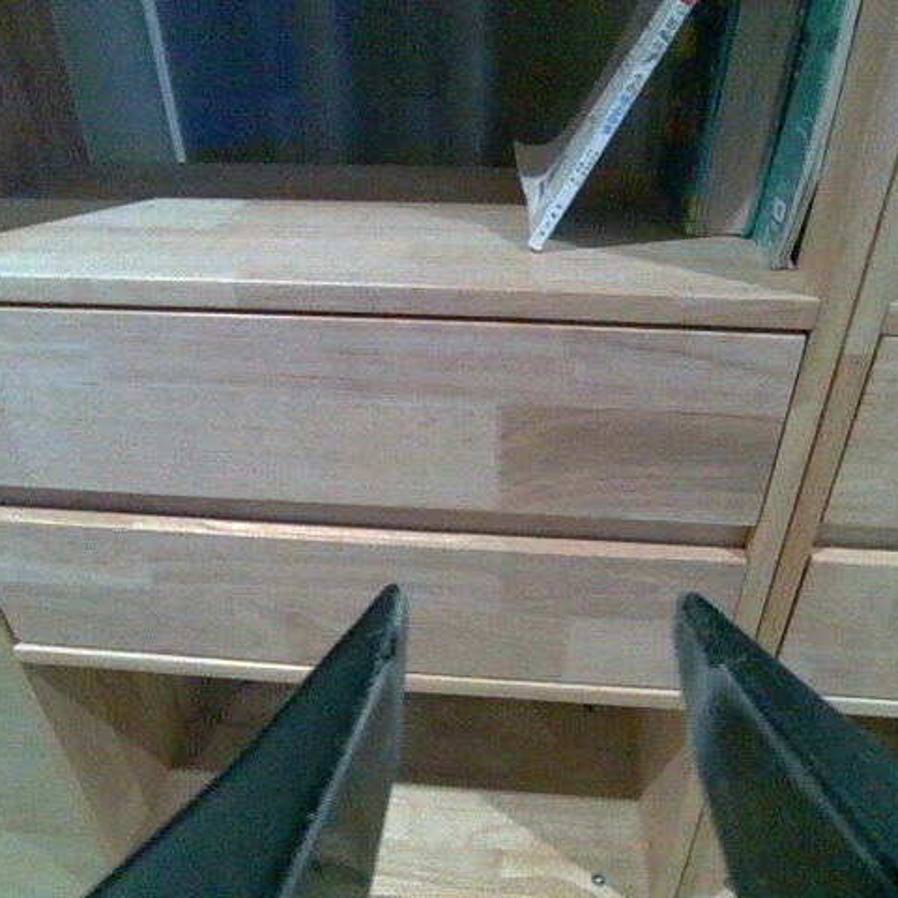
**Question:** what depth is the white paperback book at
(Unit: centimetres)
**Answer:** 47.0 centimeters

**Question:** The gripper must shift which way to line up with the white paperback book, left or right?
**Answer:** right

